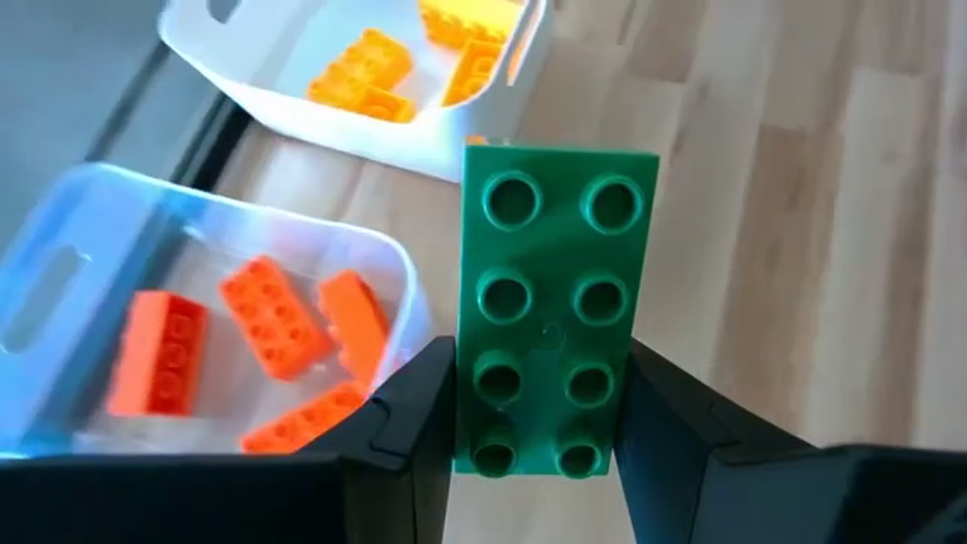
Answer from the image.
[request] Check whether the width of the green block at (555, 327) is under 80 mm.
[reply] yes
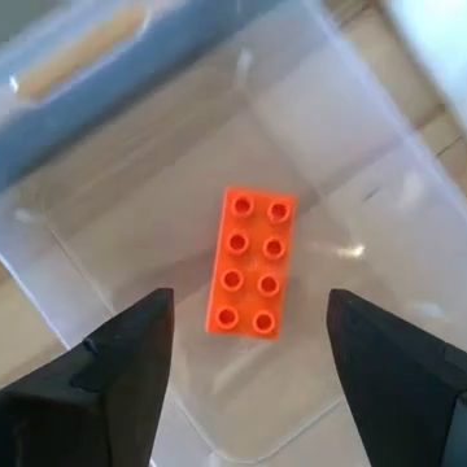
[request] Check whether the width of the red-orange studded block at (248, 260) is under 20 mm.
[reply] no
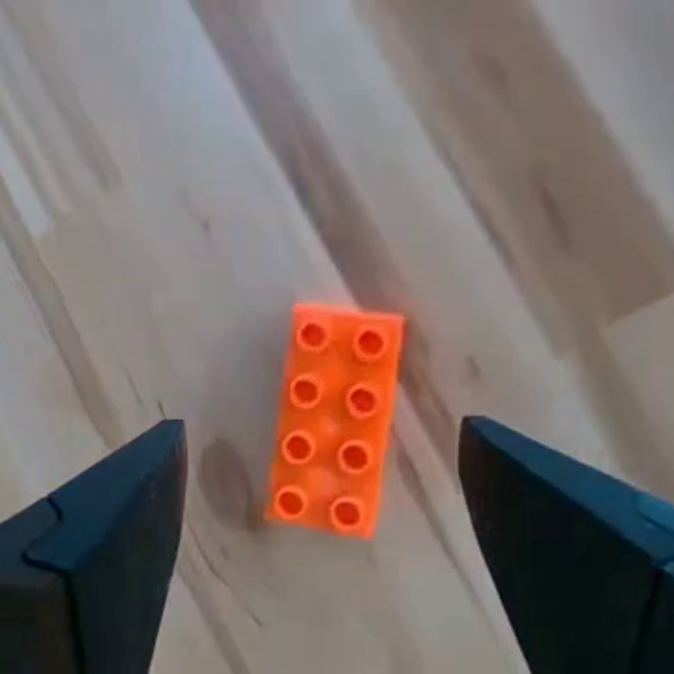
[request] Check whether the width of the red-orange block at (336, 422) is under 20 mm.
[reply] no
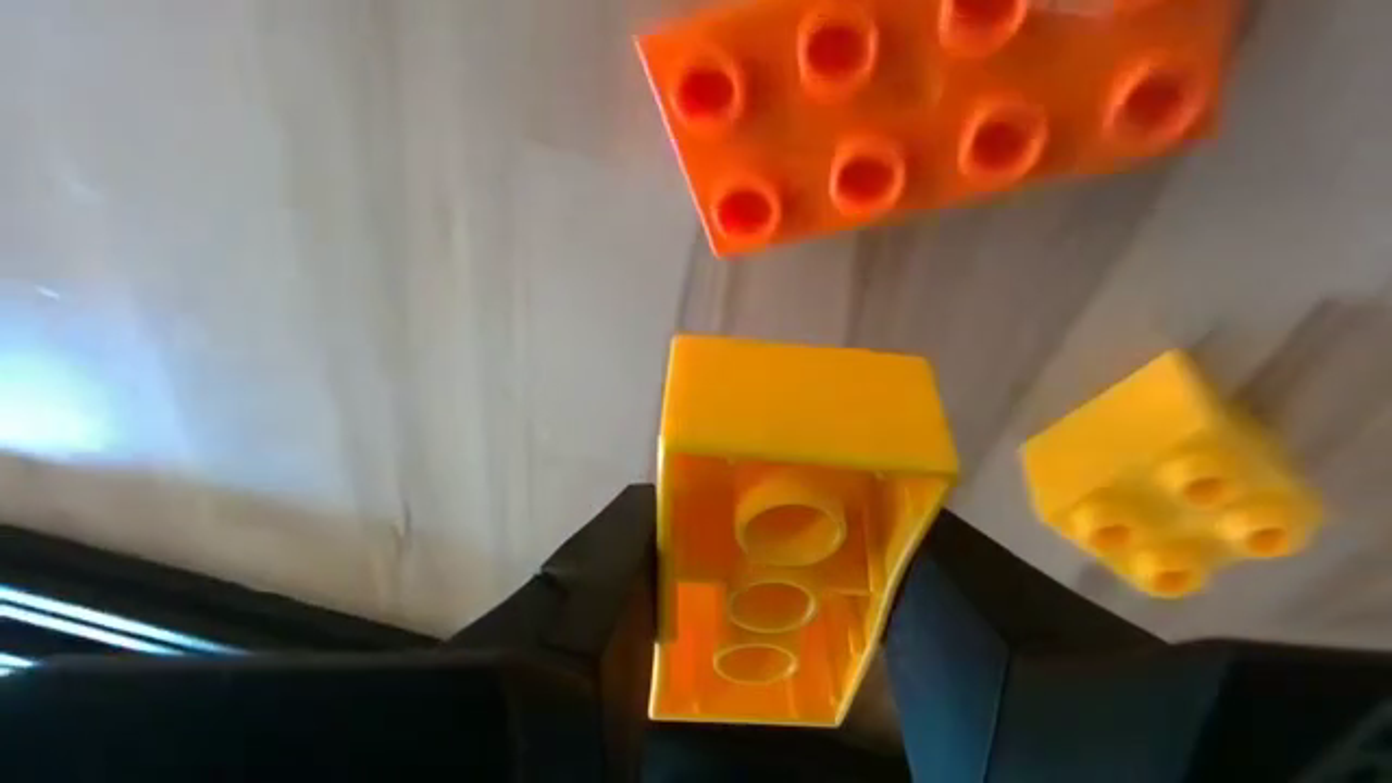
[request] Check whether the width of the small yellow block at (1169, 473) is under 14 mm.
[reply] no
